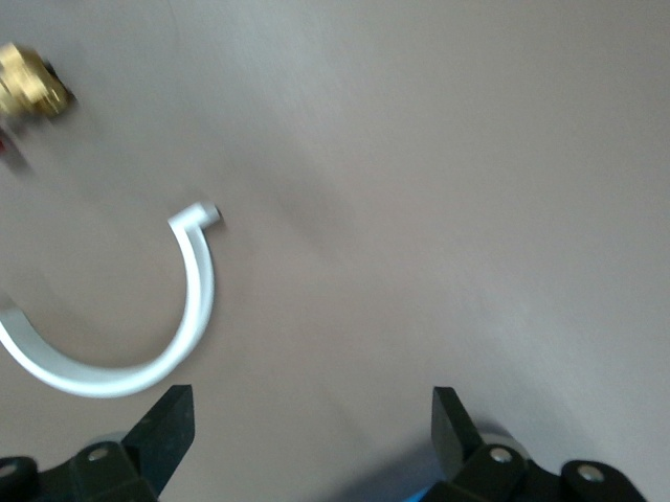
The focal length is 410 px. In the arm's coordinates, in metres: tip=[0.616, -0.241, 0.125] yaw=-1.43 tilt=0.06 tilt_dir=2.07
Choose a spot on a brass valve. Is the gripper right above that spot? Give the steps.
Brass valve: at (31, 89)
Spot straight below the gripper: (333, 322)
Offset right in the picture ≈ -0.193 m
Offset up in the picture ≈ 0.162 m
Picture right, in the arm's axes = (cos(yaw), sin(yaw)) = (cos(-1.43), sin(-1.43)) = (0.140, -0.990)
Picture up, in the arm's axes = (-sin(yaw), cos(yaw)) = (0.990, 0.140)
Move = offset right × picture right + offset up × picture up = -0.193 × (0.140, -0.990) + 0.162 × (0.990, 0.140) = (0.133, 0.214) m
Target = tip + move = (0.616, -0.241) + (0.133, 0.214) = (0.749, -0.027) m
Length of the move = √(0.133² + 0.214²) = 0.252 m
Lined up (within 0.02 m)? 0.252 ≥ 0.02, so no
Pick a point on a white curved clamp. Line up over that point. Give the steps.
White curved clamp: at (54, 368)
Spot straight below the gripper: (333, 322)
Offset right in the picture ≈ -0.203 m
Offset up in the picture ≈ -0.031 m
Picture right, in the arm's axes = (cos(yaw), sin(yaw)) = (cos(-1.43), sin(-1.43)) = (0.140, -0.990)
Picture up, in the arm's axes = (-sin(yaw), cos(yaw)) = (0.990, 0.140)
Move = offset right × picture right + offset up × picture up = -0.203 × (0.140, -0.990) + (-0.031) × (0.990, 0.140) = (-0.059, 0.197) m
Target = tip + move = (0.616, -0.241) + (-0.059, 0.197) = (0.557, -0.044) m
Length of the move = √((-0.059)² + 0.197²) = 0.206 m
Lined up before the move (within 0.02 m)? 0.206 ≥ 0.02, so no
